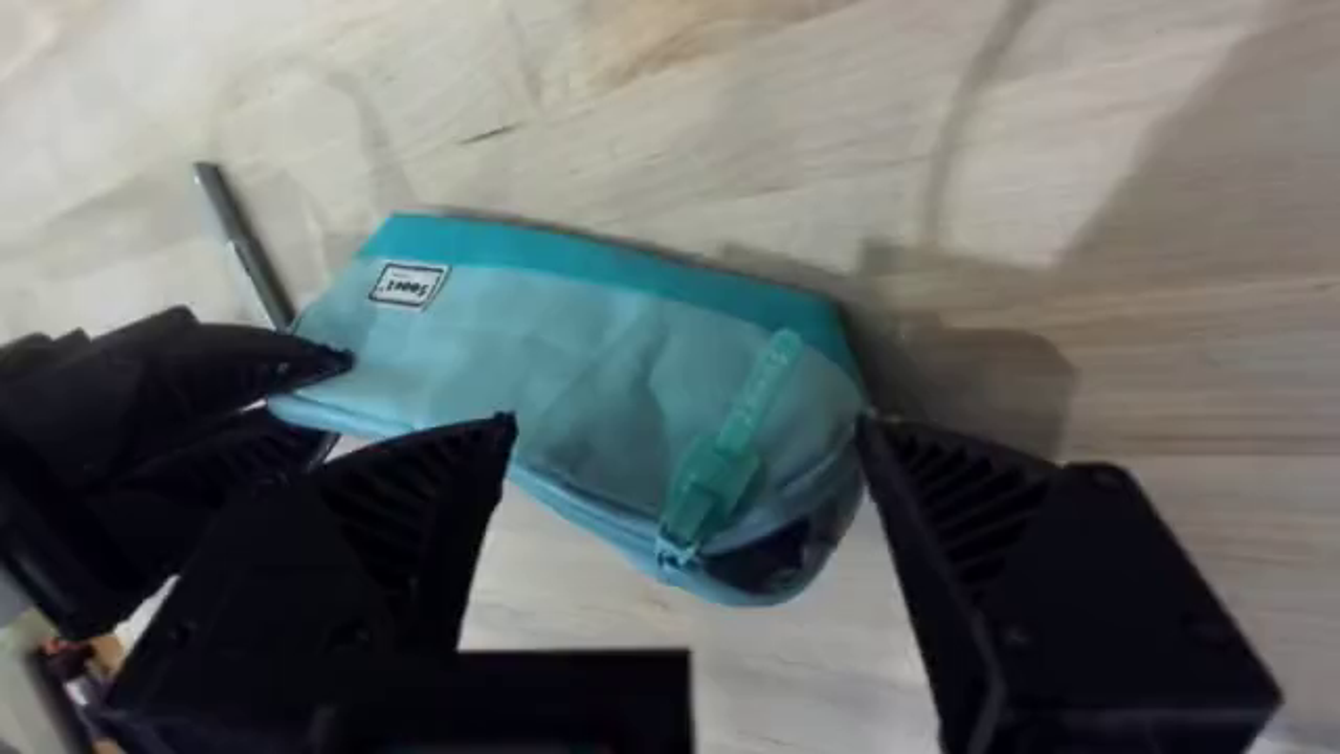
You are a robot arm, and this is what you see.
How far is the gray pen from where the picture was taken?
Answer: 41.8 cm
